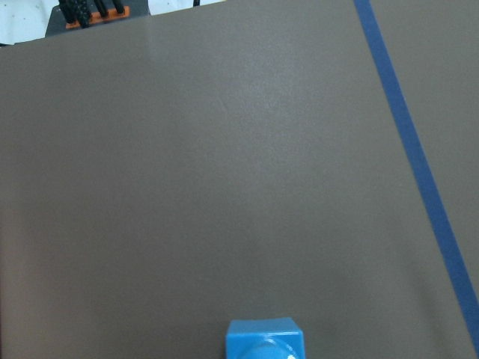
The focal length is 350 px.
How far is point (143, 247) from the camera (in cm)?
18.6
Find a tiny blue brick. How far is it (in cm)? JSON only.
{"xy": [268, 338], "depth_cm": 13.6}
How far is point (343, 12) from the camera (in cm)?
22.3
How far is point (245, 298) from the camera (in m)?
0.18
